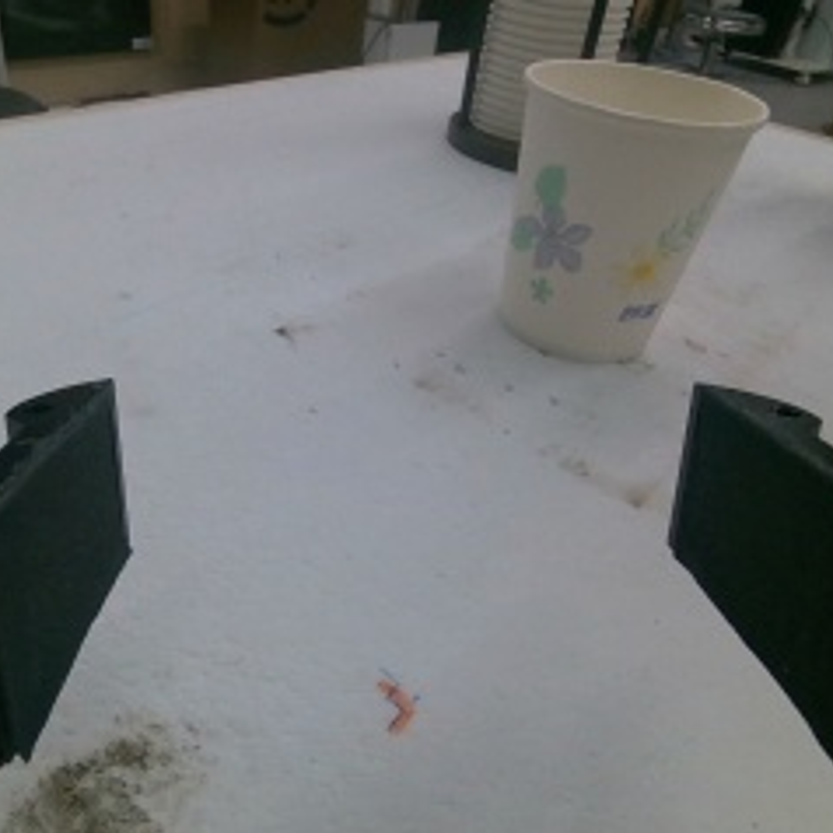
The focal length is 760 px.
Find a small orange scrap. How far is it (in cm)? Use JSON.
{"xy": [397, 694], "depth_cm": 14.5}
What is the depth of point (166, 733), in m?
0.13
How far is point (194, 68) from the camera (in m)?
2.75
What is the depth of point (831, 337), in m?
0.29
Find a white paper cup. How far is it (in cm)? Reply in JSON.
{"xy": [638, 131], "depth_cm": 20.2}
